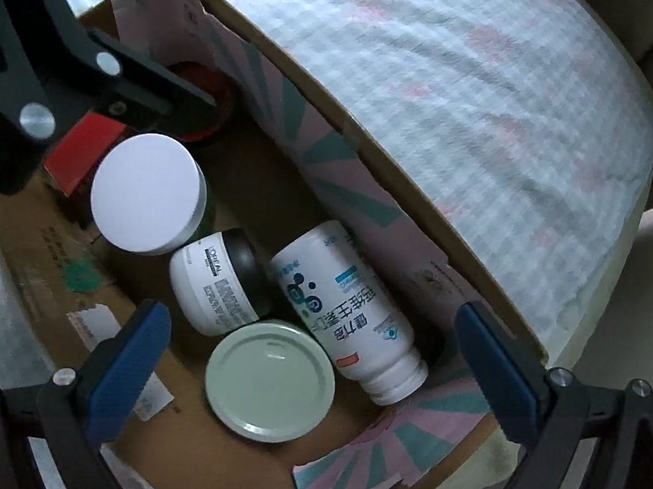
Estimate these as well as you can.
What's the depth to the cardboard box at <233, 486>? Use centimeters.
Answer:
12.2cm
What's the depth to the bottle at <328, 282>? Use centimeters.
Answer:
16.2cm
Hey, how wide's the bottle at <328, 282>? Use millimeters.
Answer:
44mm
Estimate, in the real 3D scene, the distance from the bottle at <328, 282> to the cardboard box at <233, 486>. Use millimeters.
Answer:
119mm
